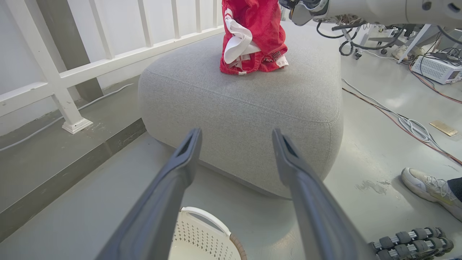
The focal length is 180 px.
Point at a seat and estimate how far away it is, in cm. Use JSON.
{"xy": [235, 105], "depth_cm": 37.4}
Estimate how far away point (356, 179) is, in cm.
64.2
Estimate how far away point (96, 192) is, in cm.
50.2
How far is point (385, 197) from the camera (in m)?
0.59
